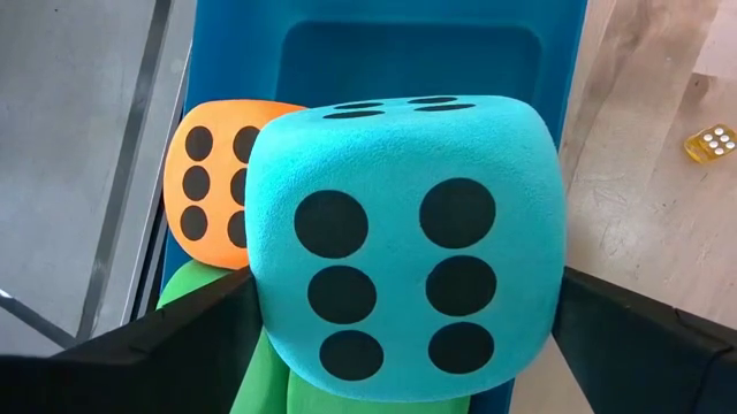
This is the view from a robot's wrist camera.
distance, fingertips to the bright green die at x=190, y=276 - 12.2 centimeters.
the teal die at x=405, y=248 left/right from fingers - Left: 0.2 centimeters.
left-right and up-down from the gripper axis to the orange-red die at x=213, y=178 - Left: 8.4 centimeters, then up: 1.0 centimeters.
the orange-red die at x=213, y=178 distance along gripper axis - 7.0 centimeters.
